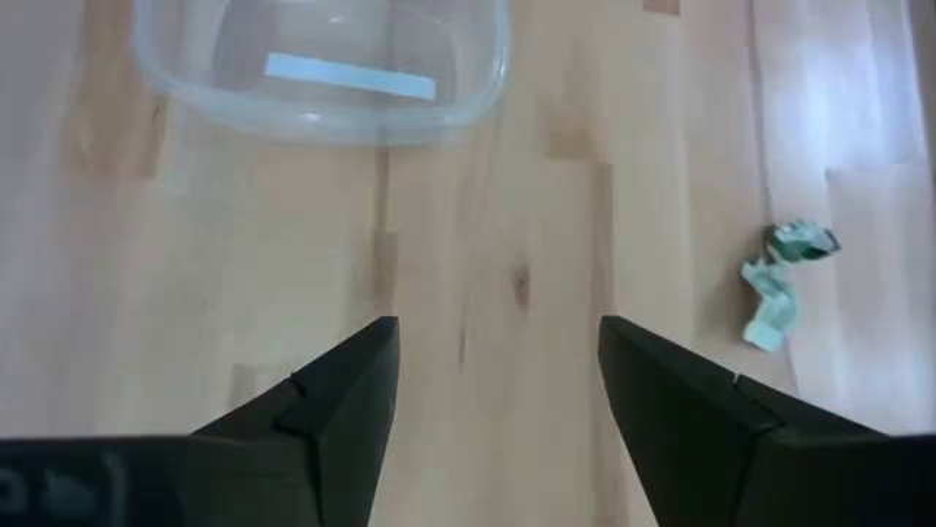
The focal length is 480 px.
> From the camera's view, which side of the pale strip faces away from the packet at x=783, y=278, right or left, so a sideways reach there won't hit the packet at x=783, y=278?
left
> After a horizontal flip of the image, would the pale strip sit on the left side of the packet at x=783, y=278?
no
